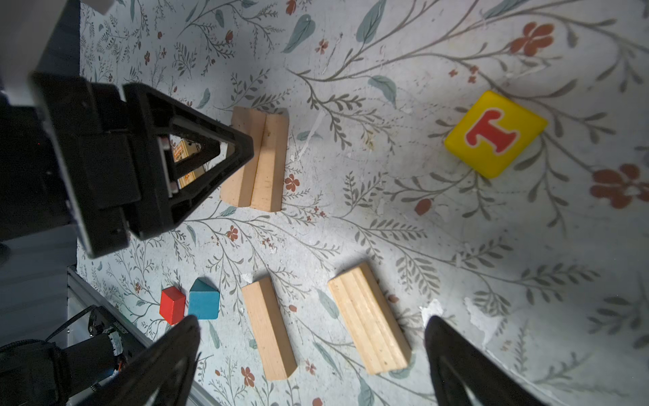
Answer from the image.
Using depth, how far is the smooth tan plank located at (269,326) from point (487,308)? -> 6.1 inches
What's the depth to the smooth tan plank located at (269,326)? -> 7.5 inches
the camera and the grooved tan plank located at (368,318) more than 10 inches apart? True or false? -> false
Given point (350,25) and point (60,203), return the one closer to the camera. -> point (60,203)
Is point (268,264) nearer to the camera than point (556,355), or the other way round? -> point (556,355)
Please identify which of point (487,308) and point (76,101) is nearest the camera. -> point (76,101)
